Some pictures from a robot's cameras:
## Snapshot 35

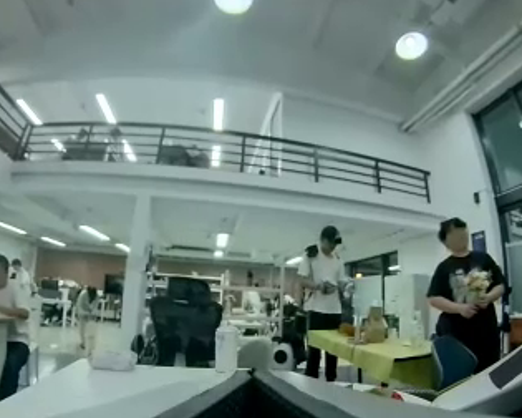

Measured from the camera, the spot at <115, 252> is 6.3 meters away.
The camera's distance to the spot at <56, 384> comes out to 0.5 meters.
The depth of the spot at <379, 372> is 1.2 meters.
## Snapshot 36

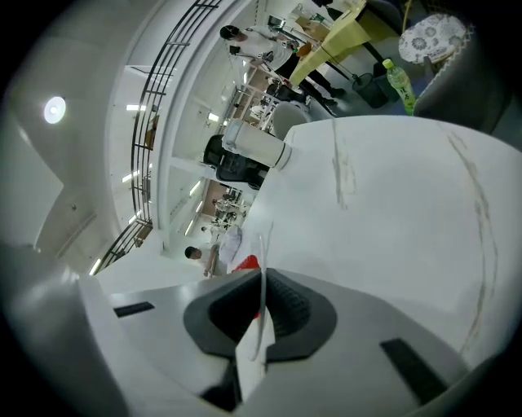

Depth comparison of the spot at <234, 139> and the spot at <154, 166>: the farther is the spot at <154, 166>.
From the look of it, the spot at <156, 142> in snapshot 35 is 4.3 meters from the camera.
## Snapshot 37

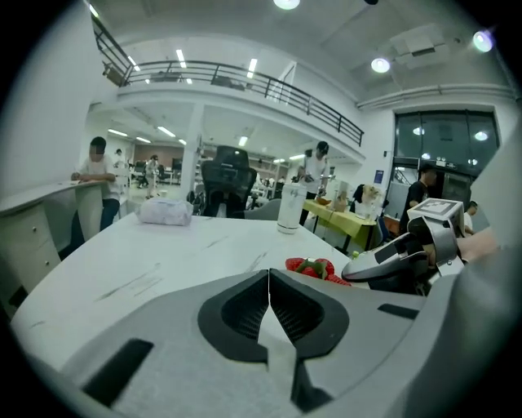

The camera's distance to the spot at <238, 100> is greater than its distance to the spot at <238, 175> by 1.2 meters.
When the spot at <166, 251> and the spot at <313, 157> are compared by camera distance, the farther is the spot at <313, 157>.
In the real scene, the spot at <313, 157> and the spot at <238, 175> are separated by 1.4 meters, point to point.
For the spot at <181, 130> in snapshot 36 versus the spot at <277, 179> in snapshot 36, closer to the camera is the spot at <277, 179> in snapshot 36.
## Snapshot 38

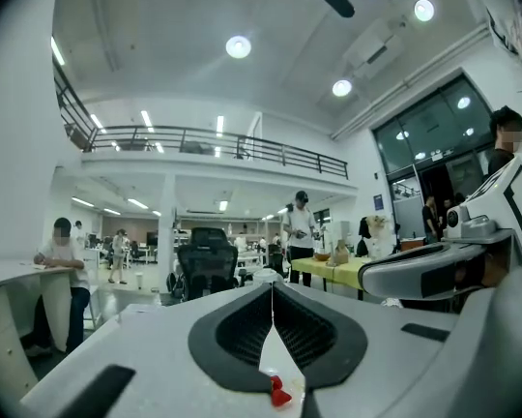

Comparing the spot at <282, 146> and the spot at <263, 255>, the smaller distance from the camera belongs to the spot at <263, 255>.
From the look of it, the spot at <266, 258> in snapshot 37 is 0.3 meters from the camera.
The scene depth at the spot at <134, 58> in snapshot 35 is 4.4 meters.
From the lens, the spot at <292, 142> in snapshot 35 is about 4.6 meters away.
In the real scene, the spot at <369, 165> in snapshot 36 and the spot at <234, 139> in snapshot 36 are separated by 0.3 meters, point to point.
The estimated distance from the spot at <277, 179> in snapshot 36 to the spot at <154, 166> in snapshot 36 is 3.5 meters.
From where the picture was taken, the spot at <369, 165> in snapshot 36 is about 0.1 meters away.
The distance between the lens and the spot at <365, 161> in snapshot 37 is 3.8 meters.
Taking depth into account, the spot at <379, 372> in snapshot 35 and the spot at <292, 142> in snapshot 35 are 4.0 meters apart.
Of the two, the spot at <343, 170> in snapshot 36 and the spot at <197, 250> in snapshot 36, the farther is the spot at <197, 250> in snapshot 36.
